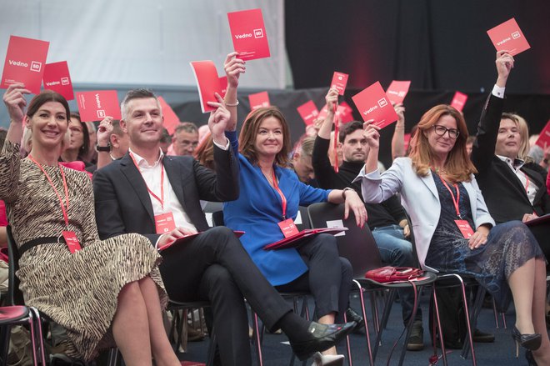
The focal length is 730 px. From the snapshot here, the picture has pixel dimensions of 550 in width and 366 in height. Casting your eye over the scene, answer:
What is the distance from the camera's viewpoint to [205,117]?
797cm

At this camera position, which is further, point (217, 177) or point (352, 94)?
point (352, 94)

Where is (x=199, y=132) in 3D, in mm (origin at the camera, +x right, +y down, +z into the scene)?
(-668, -450, 6469)

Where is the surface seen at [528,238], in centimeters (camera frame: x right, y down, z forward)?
(124, 27, 358)

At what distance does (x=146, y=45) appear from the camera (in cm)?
834

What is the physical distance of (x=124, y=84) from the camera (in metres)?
7.96

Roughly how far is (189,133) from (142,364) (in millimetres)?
3128

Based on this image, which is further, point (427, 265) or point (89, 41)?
point (89, 41)

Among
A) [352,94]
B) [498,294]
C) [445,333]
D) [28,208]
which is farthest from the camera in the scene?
[352,94]

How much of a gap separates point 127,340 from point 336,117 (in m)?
2.52

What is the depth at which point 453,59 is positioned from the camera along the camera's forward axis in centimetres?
989

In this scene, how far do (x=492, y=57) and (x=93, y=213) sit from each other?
7782mm

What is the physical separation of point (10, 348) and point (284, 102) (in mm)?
5111

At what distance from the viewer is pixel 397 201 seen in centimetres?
533

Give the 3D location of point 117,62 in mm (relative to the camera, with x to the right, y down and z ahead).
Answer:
(-1763, -1340, 8156)

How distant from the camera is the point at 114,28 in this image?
8.16 meters

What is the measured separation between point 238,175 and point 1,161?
106cm

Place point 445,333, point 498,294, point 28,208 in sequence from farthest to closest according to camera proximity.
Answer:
point 445,333, point 498,294, point 28,208

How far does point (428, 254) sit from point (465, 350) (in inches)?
22.5

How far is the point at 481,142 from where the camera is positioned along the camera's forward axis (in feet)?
14.1

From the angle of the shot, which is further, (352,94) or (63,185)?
(352,94)

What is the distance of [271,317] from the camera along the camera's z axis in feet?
9.35

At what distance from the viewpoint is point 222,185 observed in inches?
130
